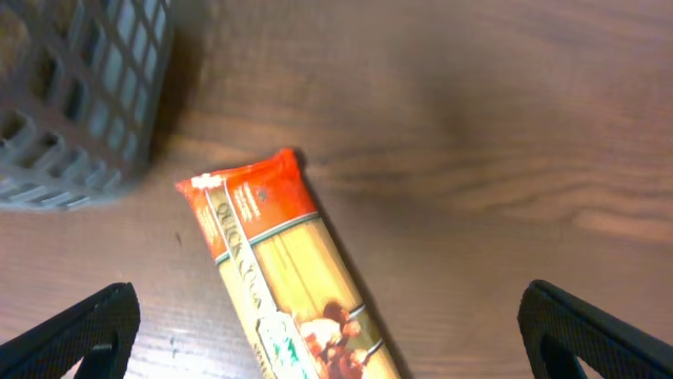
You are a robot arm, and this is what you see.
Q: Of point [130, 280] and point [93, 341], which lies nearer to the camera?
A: point [93, 341]
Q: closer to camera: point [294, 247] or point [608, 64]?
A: point [294, 247]
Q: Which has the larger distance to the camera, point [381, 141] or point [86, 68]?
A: point [381, 141]
